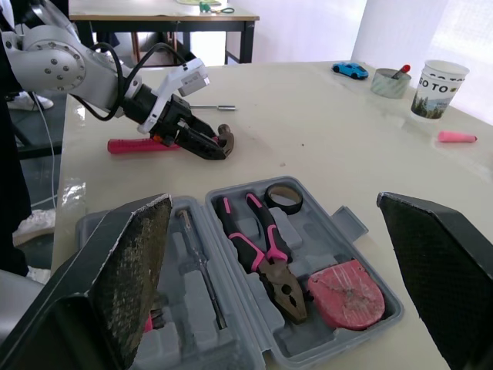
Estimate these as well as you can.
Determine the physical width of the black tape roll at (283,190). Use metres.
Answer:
Just about 0.043 m.
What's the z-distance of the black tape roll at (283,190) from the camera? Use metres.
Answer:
Roughly 0.351 m from the viewpoint.
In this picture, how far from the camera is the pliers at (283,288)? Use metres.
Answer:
Around 0.255 m.
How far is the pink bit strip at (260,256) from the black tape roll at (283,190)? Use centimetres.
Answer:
approx 10.3 cm
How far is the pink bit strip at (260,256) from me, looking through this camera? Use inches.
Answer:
The pink bit strip at (260,256) sits about 10.7 in away.
